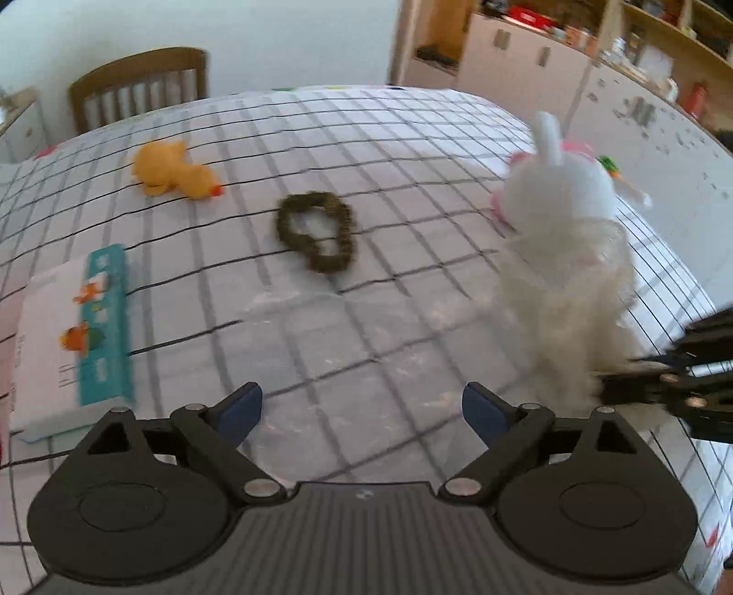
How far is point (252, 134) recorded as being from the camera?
1.088ft

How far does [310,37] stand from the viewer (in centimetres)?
90.6

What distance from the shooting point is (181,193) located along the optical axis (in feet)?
0.833

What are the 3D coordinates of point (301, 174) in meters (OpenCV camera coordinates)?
(-0.055, -0.117, 0.288)

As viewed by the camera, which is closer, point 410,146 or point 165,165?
point 165,165

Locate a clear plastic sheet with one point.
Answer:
(348, 348)

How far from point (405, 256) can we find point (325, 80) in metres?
1.173

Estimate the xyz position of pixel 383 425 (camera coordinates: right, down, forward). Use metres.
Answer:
(0.010, 0.059, 0.160)

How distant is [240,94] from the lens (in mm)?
418

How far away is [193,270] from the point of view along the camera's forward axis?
203mm

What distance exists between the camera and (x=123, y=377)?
13.5 cm

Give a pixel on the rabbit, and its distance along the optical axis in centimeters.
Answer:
(559,183), 21.3 centimeters

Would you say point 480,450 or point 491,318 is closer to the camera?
point 480,450

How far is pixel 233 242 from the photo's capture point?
0.734 feet

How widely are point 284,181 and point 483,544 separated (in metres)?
0.290

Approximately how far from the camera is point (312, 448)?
14.8 cm

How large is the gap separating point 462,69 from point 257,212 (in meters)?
2.649

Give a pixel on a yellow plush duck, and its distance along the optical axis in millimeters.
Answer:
(177, 172), 241 millimeters

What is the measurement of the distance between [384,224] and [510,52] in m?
2.373

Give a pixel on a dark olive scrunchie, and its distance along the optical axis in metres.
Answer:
(316, 231), 0.240 metres

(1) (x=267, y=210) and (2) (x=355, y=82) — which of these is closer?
(1) (x=267, y=210)
